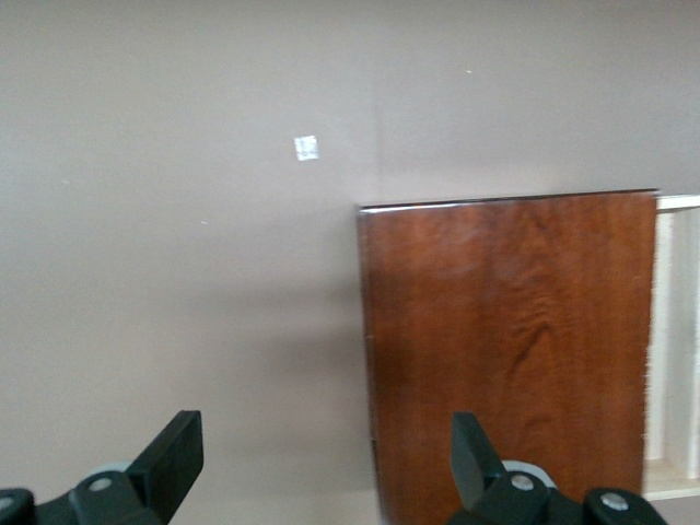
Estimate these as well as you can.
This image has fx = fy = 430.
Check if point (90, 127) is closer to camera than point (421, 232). No.
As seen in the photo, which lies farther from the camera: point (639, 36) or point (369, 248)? Point (639, 36).
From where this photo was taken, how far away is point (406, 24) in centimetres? Approximately 53.0 centimetres.
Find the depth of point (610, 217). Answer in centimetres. Approximately 36.2 centimetres.
